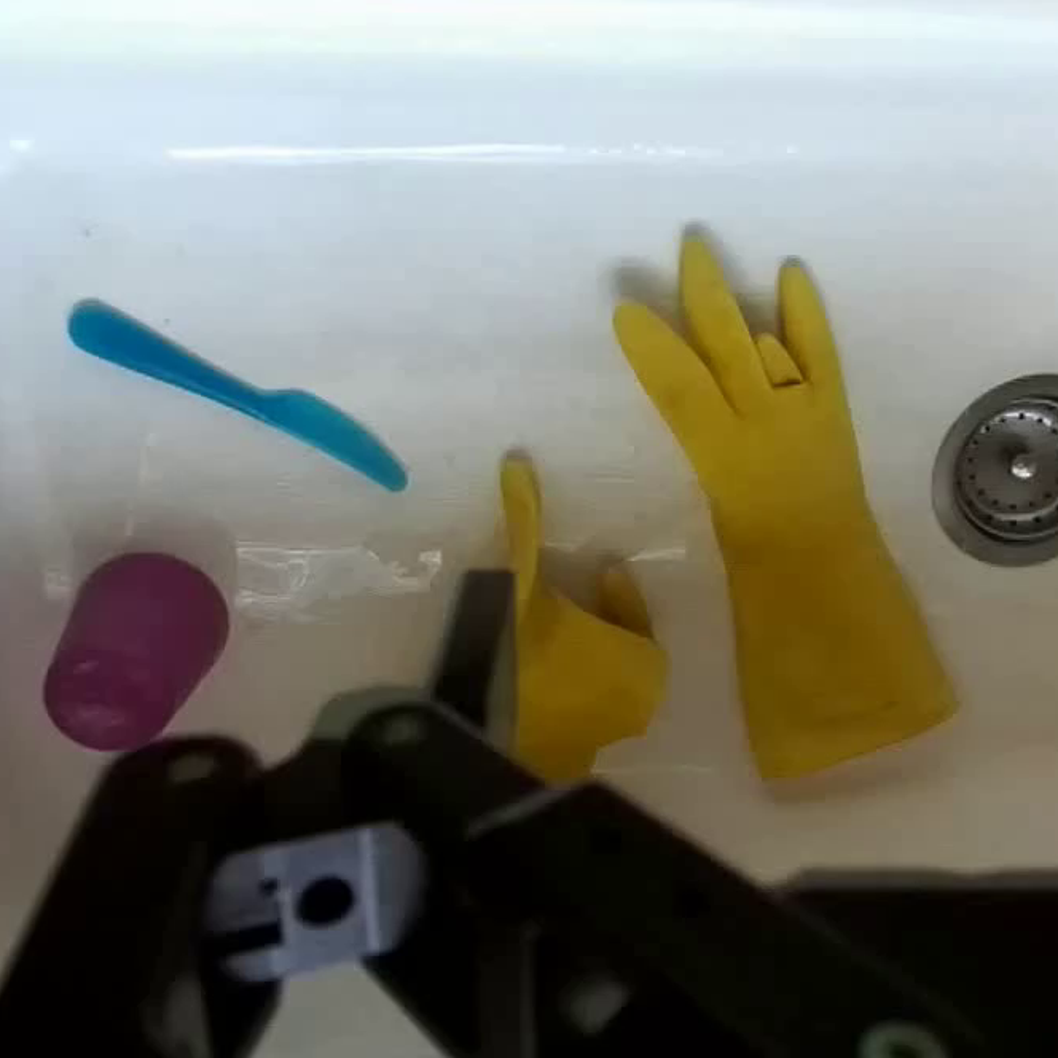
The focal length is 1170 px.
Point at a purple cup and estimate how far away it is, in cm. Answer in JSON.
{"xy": [145, 625], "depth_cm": 54.2}
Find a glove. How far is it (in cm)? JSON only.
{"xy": [840, 670], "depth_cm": 64.2}
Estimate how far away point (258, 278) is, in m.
0.549
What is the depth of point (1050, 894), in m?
0.093
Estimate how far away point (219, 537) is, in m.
0.592
